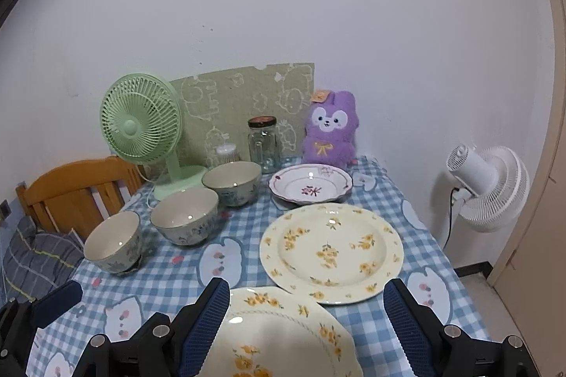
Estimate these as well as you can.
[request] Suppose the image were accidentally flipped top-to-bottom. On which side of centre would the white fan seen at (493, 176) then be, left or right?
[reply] Right.
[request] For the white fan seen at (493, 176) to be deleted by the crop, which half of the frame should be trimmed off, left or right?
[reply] Right.
